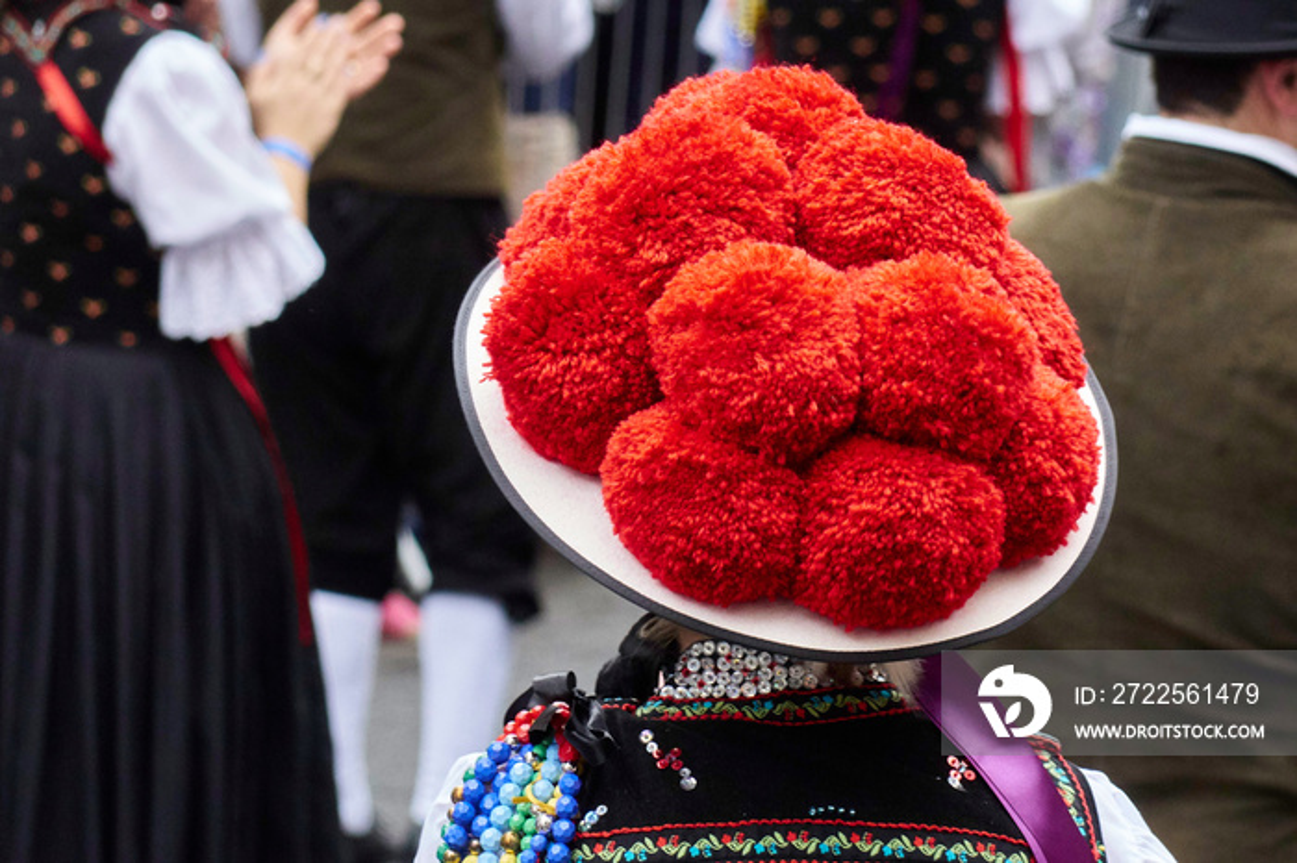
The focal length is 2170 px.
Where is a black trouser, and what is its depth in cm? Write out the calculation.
Location: (390, 397)
Endpoints: (360, 189), (434, 586)
Size in the image = sqrt((434 - 360)^2 + (586 - 189)^2) = 404 px
True size ≈ 50.7 cm
Depth = focal length * true size / size in the image = 2170 * 50.7 / 404 = 272.3 cm
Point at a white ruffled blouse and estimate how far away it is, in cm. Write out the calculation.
Location: (206, 191)
Endpoints: (151, 39), (254, 325)
Size in the image = sqrt((254 - 151)^2 + (325 - 39)^2) = 304 px
True size ≈ 30.7 cm
Depth = focal length * true size / size in the image = 2170 * 30.7 / 304 = 219.1 cm
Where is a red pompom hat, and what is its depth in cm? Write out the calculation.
Location: (790, 378)
Endpoints: (512, 228), (1090, 545)
Size in the image = sqrt((1090 - 512)^2 + (545 - 228)^2) = 659 px
True size ≈ 40.2 cm
Depth = focal length * true size / size in the image = 2170 * 40.2 / 659 = 132.4 cm
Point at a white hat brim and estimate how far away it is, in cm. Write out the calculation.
Location: (743, 623)
Endpoints: (488, 462), (1038, 612)
Size in the image = sqrt((1038 - 488)^2 + (612 - 462)^2) = 570 px
True size ≈ 35.6 cm
Depth = focal length * true size / size in the image = 2170 * 35.6 / 570 = 135.5 cm
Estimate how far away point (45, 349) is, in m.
2.303
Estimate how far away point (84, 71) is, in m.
2.189
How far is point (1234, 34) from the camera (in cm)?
198.9
